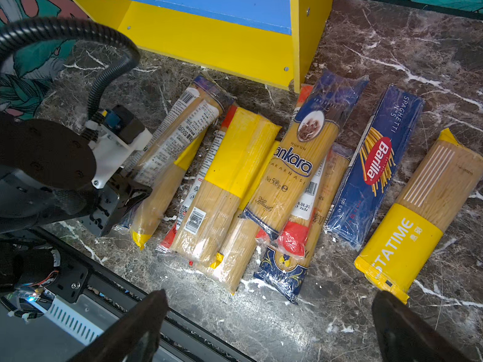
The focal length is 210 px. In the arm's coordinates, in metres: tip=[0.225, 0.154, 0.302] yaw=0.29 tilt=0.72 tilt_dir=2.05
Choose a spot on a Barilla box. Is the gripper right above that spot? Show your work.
Barilla box: pixel (380, 149)
Going straight down, the gripper lands at: (293, 256)
Error right in the picture ≈ 0.151 m
Error up in the picture ≈ 0.159 m
Picture right, in the arm's axes = (cos(yaw), sin(yaw)) = (cos(0.29), sin(0.29)) = (0.958, 0.286)
Picture up, in the arm's axes = (-sin(yaw), cos(yaw)) = (-0.286, 0.958)
Move = error right × picture right + error up × picture up = 0.151 × (0.958, 0.286) + 0.159 × (-0.286, 0.958) = (0.099, 0.196) m
Goal = tip + move = (0.225, 0.154) + (0.099, 0.196) = (0.324, 0.350) m
Distance to move = √(0.099² + 0.196²) = 0.220 m
Lined up (within 0.02 m)? 0.220 ≥ 0.02, so no
